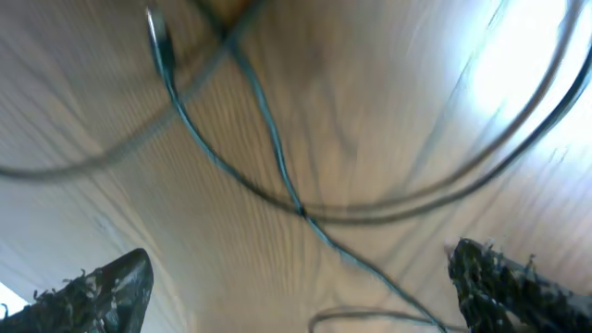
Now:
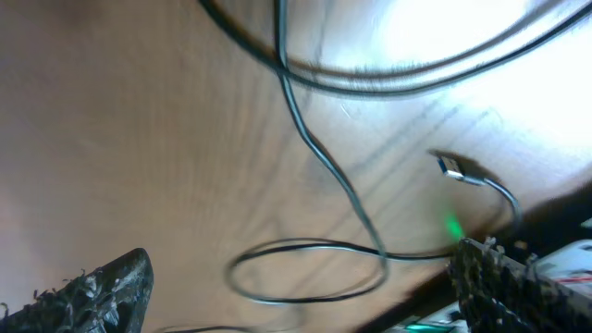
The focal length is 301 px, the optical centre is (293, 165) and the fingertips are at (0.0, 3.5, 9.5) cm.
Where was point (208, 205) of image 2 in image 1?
[283, 283]
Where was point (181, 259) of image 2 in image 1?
[274, 316]
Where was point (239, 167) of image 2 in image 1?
[294, 260]
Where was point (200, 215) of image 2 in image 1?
[278, 288]
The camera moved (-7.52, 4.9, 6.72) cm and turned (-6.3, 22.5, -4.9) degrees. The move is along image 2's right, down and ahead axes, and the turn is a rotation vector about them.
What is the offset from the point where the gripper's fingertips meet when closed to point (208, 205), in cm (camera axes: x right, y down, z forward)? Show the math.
Match in image 1: (283, 283)
Lens distortion: small
Without the rotation = (283, 283) rotated by (6.3, -22.5, 4.9) degrees = (150, 249)
Shift in x = 150 - 208 = -58 px
Pixels from centre = 150 - 293 = -143 px
Depth = (focal length * move right - pixels from centre * move ahead) / shift = (301 * (-7.52) - (-143) * 6.72) / (-58) = (-2263.52 - (-960.96)) / (-58) = -1302.56 / (-58) = 22.5 cm
Right of the camera = (x - centre x) * depth / focal length = (208 - 293) * 22.5 / 301 = -6.4 cm
Down from the camera = (y - centre y) * depth / focal length = (205 - 165) * 22.5 / 301 = 3.0 cm
From the fingertips = (right, down, depth) - fingertips = (-6.4, 3.0, 22.5) - (0.0, 3.5, 9.5) = (-6.4, -0.5, 13.0) cm
Is that point where the fingertips would close? no
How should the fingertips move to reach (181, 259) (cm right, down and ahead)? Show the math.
Match in image 1: (274, 316)
Lens distortion: small
Without the rotation = (274, 316) rotated by (6.3, -22.5, 4.9) degrees = (137, 283)
Shift in x = 137 - 181 = -44 px
Pixels from centre = 137 - 293 = -156 px
Depth = (focal length * move right - pixels from centre * move ahead) / shift = (301 * (-7.52) - (-156) * 6.72) / (-44) = (-2263.52 - (-1048.32)) / (-44) = -1215.2 / (-44) = 27.6 cm
Right of the camera = (x - centre x) * depth / focal length = (181 - 293) * 27.6 / 301 = -10.3 cm
Down from the camera = (y - centre y) * depth / focal length = (259 - 165) * 27.6 / 301 = 8.6 cm
From the fingertips = (right, down, depth) - fingertips = (-10.3, 8.6, 27.6) - (0.0, 3.5, 9.5) = (-10.3, 5.1, 18.1) cm
Is that point where the fingertips would close? no
